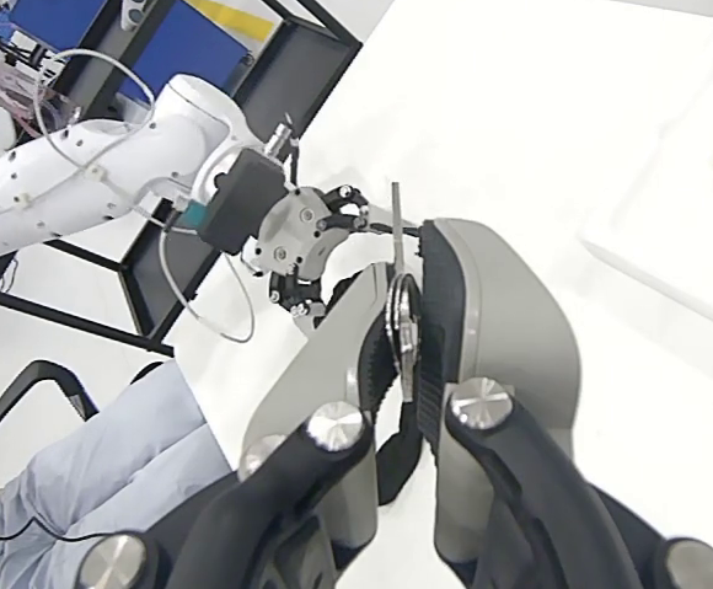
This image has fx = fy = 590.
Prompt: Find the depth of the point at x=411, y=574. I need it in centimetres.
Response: Maybe 46.8 cm.

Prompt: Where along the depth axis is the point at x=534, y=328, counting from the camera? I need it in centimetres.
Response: Looks like 9.7 cm.

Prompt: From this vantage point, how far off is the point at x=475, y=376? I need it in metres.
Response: That's 0.096 m.

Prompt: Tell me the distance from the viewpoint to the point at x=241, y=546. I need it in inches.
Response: Estimated at 2.9 in.

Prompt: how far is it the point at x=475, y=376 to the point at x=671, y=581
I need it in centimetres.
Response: Best guess: 4.0 cm.

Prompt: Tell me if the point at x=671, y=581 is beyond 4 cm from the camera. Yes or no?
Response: Yes

